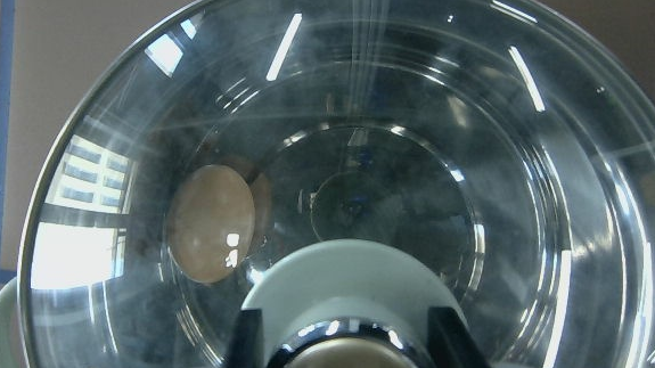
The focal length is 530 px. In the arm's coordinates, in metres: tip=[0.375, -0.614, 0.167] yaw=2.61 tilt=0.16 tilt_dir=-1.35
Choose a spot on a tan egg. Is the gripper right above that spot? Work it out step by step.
Tan egg: pixel (209, 222)
Going straight down, the gripper lands at: (344, 338)
Offset right in the picture ≈ -0.068 m
Offset up in the picture ≈ 0.025 m
Picture right, in the arm's axes = (cos(yaw), sin(yaw)) = (cos(2.61), sin(2.61)) = (-0.862, 0.507)
Picture up, in the arm's axes = (-sin(yaw), cos(yaw)) = (-0.507, -0.862)
Move = offset right × picture right + offset up × picture up = -0.068 × (-0.862, 0.507) + 0.025 × (-0.507, -0.862) = (0.046, -0.056) m
Goal = tip + move = (0.375, -0.614) + (0.046, -0.056) = (0.421, -0.670) m
Length of the move = √(0.046² + (-0.056)²) = 0.072 m
Lined up (within 0.02 m)? 0.072 ≥ 0.02, so no
